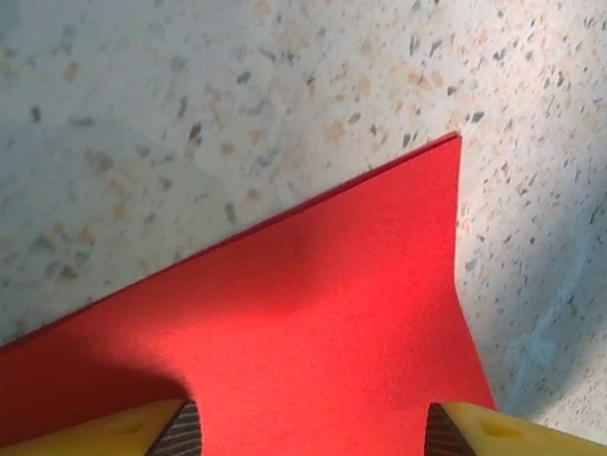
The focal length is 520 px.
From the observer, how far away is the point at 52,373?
7.3 cm

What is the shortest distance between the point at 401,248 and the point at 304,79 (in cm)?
4.5

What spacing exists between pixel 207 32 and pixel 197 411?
6.4 cm

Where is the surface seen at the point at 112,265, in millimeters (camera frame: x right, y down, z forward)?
(-27, 5, 74)

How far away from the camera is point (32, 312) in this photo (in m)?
0.069

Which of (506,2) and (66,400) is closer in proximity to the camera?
(66,400)

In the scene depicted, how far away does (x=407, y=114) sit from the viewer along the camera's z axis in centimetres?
9.8

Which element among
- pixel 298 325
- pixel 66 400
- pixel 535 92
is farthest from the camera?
pixel 535 92

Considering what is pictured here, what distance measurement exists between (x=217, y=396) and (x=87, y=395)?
0.024m

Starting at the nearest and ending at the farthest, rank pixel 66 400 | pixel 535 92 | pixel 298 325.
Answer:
pixel 66 400
pixel 298 325
pixel 535 92

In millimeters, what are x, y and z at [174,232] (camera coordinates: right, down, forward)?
(-19, 1, 78)

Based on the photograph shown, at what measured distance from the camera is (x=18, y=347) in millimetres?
69

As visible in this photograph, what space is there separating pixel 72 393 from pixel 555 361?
0.580 ft

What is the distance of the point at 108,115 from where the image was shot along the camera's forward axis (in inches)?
2.59

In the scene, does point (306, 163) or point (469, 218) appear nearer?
point (306, 163)

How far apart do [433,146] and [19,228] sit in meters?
0.076

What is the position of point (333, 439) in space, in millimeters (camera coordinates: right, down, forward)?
(7, 49, 121)

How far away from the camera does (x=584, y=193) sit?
156 millimetres

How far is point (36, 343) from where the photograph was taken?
70mm

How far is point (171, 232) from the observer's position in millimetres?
77

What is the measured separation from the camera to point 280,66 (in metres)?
0.078

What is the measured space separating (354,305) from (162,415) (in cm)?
4.5

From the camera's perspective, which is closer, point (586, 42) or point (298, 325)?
point (298, 325)
